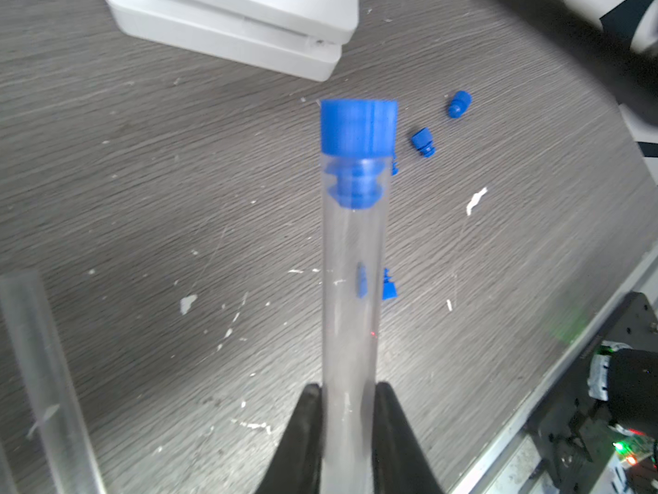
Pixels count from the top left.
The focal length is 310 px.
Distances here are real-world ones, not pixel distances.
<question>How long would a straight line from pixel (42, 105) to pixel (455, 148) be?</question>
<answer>Roughly 11.5 inches</answer>
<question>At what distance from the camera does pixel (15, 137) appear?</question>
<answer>Roughly 6.5 inches</answer>
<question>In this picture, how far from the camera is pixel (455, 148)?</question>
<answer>Roughly 10.9 inches</answer>
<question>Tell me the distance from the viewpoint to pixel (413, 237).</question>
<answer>Roughly 9.7 inches</answer>
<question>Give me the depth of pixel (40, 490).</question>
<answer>Roughly 6.0 inches</answer>
